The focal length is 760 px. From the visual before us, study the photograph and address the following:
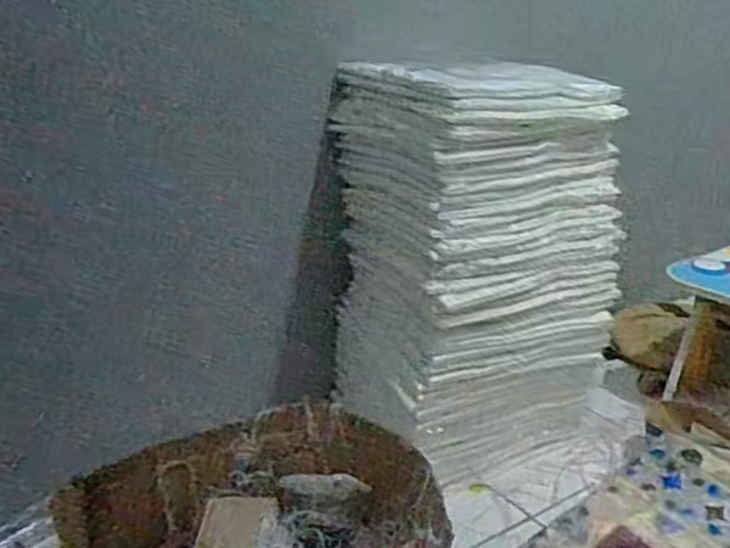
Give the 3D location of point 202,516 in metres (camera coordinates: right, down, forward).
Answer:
(-0.158, 0.236, 0.751)

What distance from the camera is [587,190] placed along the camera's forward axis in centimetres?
110.0

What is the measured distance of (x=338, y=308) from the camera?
1.28 m

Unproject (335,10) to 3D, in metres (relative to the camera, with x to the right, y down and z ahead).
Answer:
(-0.045, -0.400, 1.165)

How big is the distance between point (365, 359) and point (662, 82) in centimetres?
100.5

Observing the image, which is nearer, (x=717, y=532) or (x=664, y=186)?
(x=717, y=532)

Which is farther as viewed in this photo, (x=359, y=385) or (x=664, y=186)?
(x=664, y=186)

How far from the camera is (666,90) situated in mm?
1769

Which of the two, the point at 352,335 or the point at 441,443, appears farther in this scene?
the point at 352,335

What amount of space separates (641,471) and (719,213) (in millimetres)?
1586

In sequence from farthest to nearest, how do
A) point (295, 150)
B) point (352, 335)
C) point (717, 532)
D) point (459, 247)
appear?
point (352, 335) > point (295, 150) > point (459, 247) > point (717, 532)

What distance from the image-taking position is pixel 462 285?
1.05 metres

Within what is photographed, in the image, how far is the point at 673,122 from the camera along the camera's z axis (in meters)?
1.81

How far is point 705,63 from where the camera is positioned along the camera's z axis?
1.78 m

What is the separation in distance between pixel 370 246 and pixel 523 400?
0.35 meters

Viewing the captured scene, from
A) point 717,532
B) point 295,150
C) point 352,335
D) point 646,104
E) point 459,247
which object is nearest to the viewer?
point 717,532

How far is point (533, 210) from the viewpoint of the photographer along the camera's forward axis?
1.06 meters

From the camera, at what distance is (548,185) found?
106.3 centimetres

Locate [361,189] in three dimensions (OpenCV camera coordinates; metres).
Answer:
(-0.005, -0.138, 1.247)

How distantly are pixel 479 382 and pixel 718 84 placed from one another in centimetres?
116.0

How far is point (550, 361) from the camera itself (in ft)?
3.85

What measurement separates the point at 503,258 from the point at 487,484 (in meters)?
0.37

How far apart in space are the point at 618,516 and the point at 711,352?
936 millimetres
